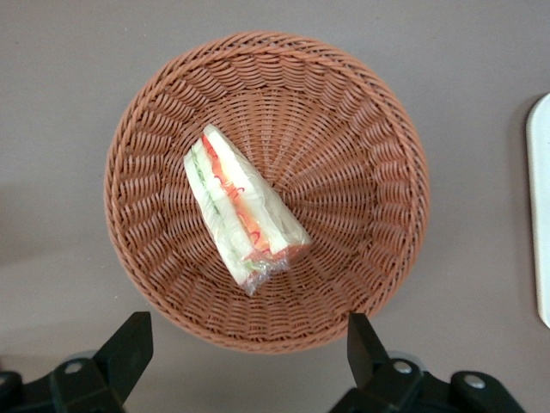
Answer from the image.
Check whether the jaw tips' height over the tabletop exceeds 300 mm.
No.
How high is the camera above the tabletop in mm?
Roughly 348 mm.
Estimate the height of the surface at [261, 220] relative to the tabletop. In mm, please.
Roughly 116 mm.
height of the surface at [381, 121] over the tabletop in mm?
Roughly 48 mm.
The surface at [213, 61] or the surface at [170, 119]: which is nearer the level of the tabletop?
The surface at [170, 119].
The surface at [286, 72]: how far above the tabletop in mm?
Roughly 36 mm.
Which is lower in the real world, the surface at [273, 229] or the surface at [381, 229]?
The surface at [381, 229].
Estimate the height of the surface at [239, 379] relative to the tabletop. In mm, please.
Roughly 0 mm.
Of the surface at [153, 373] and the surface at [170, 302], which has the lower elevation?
The surface at [153, 373].
